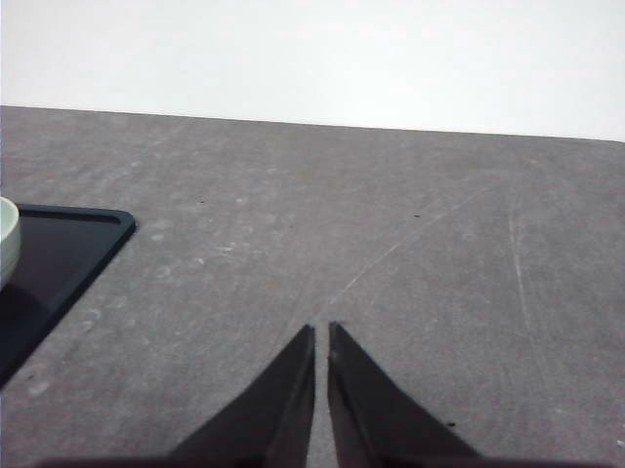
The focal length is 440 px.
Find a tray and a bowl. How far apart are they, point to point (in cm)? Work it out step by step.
Tray: at (59, 258), depth ≈ 36.4 cm
Bowl: at (7, 239), depth ≈ 28.5 cm
Gap in the image plane ≈ 2.1 cm
Depth gap = 36.4 - 28.5 = 7.9 cm
Straight-line distance = √(gap in the image plane² + depth gap²) = √(2.1² + 7.9²) = 8.2 cm
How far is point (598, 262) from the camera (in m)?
0.39
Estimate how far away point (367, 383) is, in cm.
8.9
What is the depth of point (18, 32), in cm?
66.6
